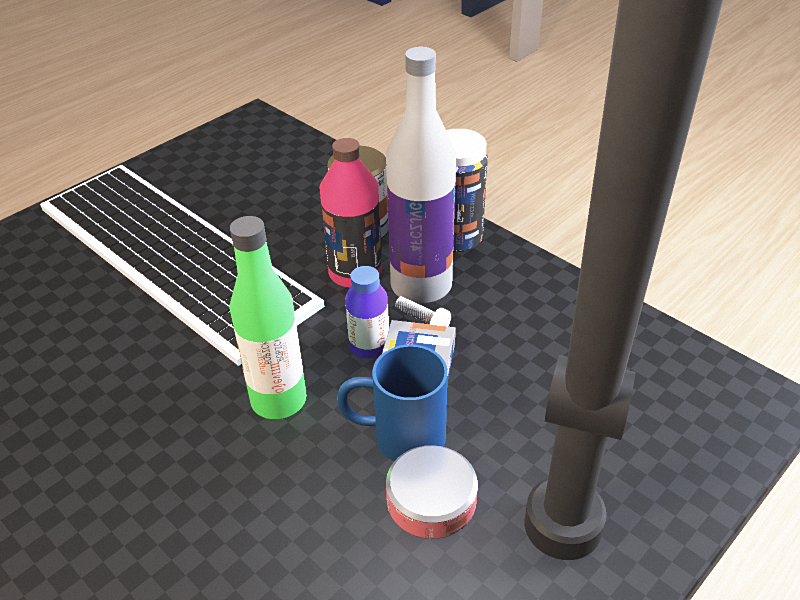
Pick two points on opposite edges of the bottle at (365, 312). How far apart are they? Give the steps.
Actual size ≈ 4.4 cm
Opposite edges: (346, 313), (387, 311)
Size in pixels = sqrt((387 - 346)^2 + (313 - 311)^2) = 41 px
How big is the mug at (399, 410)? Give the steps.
Actual size ≈ 9.4 cm
Opposite edges: (383, 354), (411, 448)
Size in pixels = sqrt((411 - 383)^2 + (448 - 354)^2) = 98 px
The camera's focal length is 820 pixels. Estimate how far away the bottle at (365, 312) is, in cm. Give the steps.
Depth = focal length * actual size / size in pixels = 820 * 4.4 / 41 = 88.0 cm
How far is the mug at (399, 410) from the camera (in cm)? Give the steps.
Depth = focal length * actual size / size in pixels = 820 * 9.4 / 98 = 78.7 cm
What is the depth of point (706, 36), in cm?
34.1
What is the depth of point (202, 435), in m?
0.847
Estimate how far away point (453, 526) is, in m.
0.743
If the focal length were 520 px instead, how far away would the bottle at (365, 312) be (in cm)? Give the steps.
Depth = focal length * actual size / size in pixels = 520 * 4.4 / 41 = 55.8 cm
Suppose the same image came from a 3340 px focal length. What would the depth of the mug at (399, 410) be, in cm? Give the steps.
Depth = focal length * actual size / size in pixels = 3340 * 9.4 / 98 = 320.4 cm
